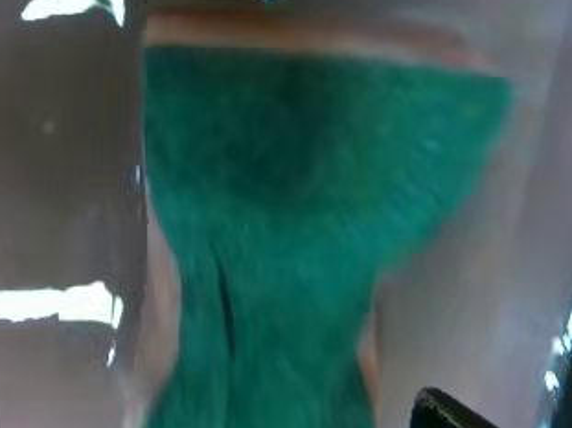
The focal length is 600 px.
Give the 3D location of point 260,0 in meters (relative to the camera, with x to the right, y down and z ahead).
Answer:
(-0.005, -0.036, 0.102)

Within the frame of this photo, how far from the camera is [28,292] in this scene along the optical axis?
0.394 feet

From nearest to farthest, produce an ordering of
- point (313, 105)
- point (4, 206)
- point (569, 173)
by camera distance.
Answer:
point (313, 105) → point (4, 206) → point (569, 173)

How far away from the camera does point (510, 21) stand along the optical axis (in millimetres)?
112

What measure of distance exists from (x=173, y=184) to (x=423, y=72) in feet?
0.128

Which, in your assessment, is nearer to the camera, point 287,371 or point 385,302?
point 287,371

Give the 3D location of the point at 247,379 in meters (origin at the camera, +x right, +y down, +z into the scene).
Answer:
(-0.007, 0.029, 0.105)

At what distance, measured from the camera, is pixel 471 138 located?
0.092m

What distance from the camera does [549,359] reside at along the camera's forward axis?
0.510 feet

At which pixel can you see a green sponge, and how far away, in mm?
(298, 241), 94 mm

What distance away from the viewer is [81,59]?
100mm

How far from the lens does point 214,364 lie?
4.10 inches

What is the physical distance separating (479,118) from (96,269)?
7.8 cm

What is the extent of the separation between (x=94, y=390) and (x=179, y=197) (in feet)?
0.230

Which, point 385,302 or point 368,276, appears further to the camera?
point 385,302

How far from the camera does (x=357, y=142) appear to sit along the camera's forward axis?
0.088 metres

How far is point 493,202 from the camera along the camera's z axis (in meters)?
0.131
